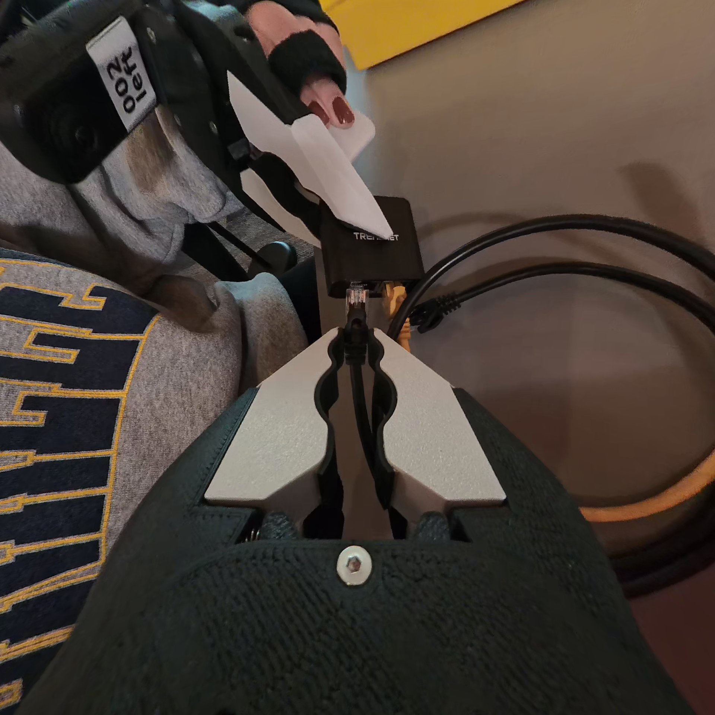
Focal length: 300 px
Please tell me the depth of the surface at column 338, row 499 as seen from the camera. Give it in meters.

Approximately 0.177 m.

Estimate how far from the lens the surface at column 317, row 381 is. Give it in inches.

Approximately 3.9 in.

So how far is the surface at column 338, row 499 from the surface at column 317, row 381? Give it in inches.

Approximately 4.3 in.

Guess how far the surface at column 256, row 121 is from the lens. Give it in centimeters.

Approximately 14.6 cm.

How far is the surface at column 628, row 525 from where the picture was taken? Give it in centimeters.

Approximately 12.2 cm.

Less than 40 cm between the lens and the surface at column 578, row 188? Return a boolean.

True

